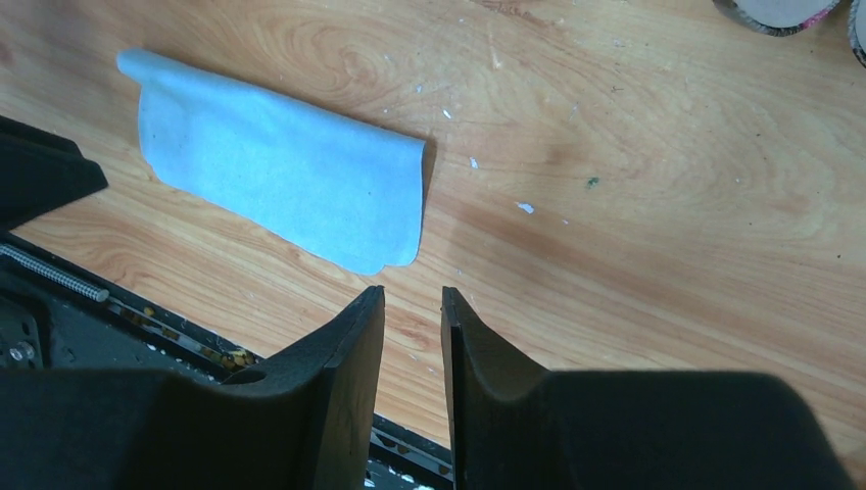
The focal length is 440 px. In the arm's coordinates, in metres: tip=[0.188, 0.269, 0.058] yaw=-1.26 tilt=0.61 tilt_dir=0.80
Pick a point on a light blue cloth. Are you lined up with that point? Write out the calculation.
Light blue cloth: at (298, 167)
Going straight down, the gripper lands at: (446, 256)
Offset right in the image: about -0.066 m
Offset up in the image: about 0.035 m
Image right, in the arm's axes = (cos(yaw), sin(yaw)) = (cos(-1.26), sin(-1.26)) = (0.306, -0.952)
Image up, in the arm's axes = (-sin(yaw), cos(yaw)) = (0.952, 0.306)
Move = offset right * image right + offset up * image up = -0.066 * (0.306, -0.952) + 0.035 * (0.952, 0.306) = (0.013, 0.074) m
Goal = tip + move = (0.188, 0.269) + (0.013, 0.074) = (0.201, 0.343) m
Distance to move = sqrt(0.013^2 + 0.074^2) = 0.075 m
Lined up (within 0.02 m)? 0.075 >= 0.02, so no
